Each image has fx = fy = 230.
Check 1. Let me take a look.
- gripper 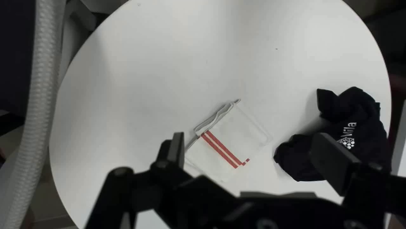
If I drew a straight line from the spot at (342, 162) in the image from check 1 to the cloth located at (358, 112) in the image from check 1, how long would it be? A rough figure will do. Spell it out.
Fifty-one centimetres.
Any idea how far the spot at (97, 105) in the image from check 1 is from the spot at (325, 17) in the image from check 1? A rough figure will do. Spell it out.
Fifty-seven centimetres.
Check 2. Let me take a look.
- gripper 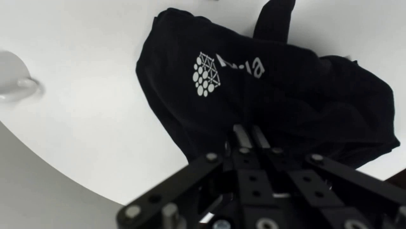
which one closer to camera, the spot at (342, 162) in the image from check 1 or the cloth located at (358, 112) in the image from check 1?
The spot at (342, 162) in the image from check 1.
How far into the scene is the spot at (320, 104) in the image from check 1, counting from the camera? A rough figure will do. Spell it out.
Sixty centimetres.
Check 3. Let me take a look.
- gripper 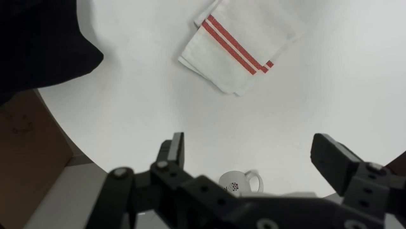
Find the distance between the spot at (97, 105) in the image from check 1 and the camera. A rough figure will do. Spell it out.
Fifty-four centimetres.
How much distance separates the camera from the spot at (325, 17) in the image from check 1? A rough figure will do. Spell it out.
Fifty-four centimetres.
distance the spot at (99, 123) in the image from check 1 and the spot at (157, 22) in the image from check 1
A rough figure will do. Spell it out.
Twenty-seven centimetres.
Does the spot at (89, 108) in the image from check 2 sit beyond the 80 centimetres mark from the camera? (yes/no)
No.
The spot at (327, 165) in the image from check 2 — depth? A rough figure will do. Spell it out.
Twelve centimetres.
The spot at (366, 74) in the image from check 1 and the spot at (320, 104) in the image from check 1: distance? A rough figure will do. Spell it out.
Fourteen centimetres.
